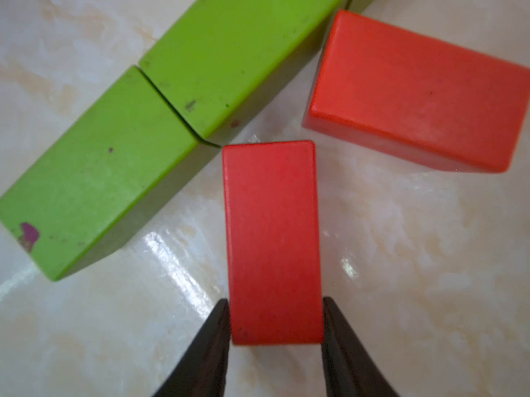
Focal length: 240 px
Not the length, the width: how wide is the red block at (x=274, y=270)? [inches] Just about 1.1 in.
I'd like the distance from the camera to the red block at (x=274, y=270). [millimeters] 75 mm.
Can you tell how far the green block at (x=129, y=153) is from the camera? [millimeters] Depth: 73 mm.
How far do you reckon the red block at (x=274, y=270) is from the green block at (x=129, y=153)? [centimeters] About 5.5 cm apart.
